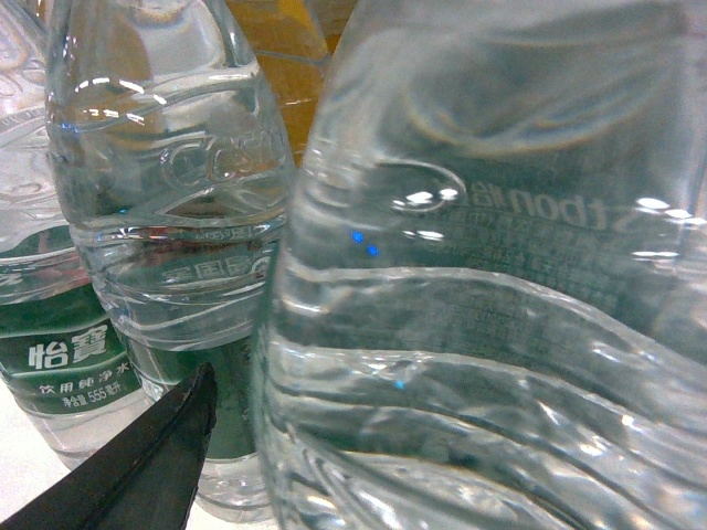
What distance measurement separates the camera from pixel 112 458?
0.070 meters

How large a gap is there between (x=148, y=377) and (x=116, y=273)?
1.37 inches

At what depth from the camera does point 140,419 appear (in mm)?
79

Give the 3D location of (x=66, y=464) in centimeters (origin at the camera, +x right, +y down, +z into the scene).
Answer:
(-12.8, 8.2, 19.0)

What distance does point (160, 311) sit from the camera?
11.4 centimetres

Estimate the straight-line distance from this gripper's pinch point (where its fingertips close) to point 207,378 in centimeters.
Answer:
4.3

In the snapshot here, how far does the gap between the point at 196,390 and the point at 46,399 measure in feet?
0.344

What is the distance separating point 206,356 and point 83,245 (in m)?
0.042

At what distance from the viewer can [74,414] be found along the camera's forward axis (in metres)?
0.161

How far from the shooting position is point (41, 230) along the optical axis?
0.128 meters

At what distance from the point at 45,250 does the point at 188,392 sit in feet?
0.262

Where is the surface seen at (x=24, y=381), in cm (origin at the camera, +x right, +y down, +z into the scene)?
(-11.5, 3.6, 15.0)

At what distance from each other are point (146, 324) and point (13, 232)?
0.051 metres

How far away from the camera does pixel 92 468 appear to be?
6.9 cm

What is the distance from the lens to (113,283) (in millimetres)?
114

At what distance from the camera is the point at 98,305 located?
0.144 m

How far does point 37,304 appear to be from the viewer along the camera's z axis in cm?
13.4

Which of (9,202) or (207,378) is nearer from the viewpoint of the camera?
(207,378)

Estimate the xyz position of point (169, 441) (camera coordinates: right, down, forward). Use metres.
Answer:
(-0.034, 0.030, 0.079)

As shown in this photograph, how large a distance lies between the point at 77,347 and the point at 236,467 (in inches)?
2.69

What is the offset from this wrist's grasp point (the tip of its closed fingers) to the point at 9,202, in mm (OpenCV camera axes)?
(-107, -43, 20)
